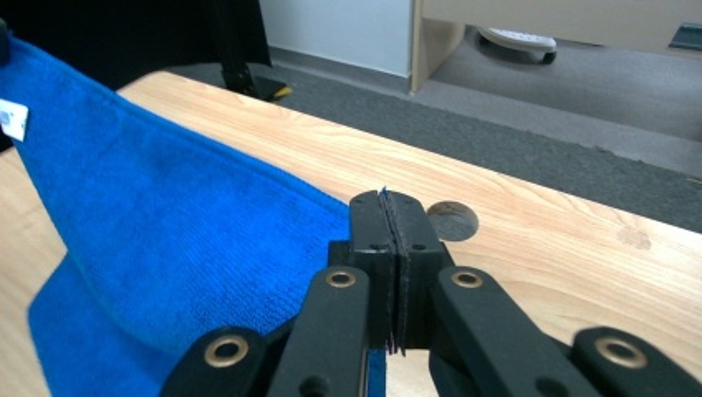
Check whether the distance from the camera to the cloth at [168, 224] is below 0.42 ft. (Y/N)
N
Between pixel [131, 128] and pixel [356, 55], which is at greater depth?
pixel [356, 55]
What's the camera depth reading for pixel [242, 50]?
roughly 5.1 ft
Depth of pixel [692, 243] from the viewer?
roughly 1.0 ft
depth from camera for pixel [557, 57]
roughly 5.5 ft
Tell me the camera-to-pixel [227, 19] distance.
roughly 4.6 ft
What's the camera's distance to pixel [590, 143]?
roughly 4.1 ft
